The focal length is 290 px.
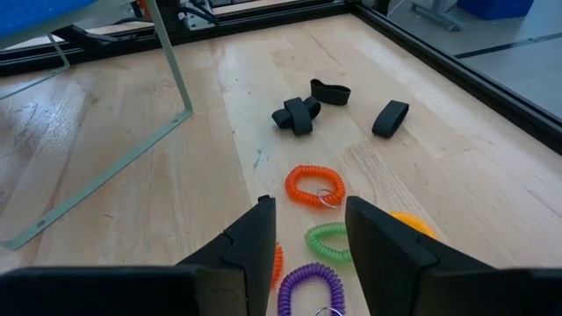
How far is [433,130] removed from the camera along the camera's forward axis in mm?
313

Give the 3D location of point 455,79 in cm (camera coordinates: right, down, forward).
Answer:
(22.9, -10.7, 37.2)

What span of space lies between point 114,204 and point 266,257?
0.809 feet

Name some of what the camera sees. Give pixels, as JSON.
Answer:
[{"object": "orange ring", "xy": [313, 186]}]

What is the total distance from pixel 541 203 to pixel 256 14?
546 mm

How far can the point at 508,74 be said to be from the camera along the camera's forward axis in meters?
1.935

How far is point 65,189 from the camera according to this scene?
11.34 inches

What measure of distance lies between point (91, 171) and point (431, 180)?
349 mm

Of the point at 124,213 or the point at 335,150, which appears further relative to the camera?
the point at 335,150

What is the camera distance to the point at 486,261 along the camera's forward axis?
0.677 ft

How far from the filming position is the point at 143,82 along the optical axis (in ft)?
1.446

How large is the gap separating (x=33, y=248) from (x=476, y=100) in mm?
487

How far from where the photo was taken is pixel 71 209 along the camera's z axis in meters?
0.269

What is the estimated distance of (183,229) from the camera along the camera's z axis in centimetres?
24.5

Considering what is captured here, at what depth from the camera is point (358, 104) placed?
1.177ft

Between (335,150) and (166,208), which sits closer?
(166,208)

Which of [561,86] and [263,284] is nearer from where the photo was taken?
[263,284]

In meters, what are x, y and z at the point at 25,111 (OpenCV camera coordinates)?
(-0.371, -0.070, 0.404)
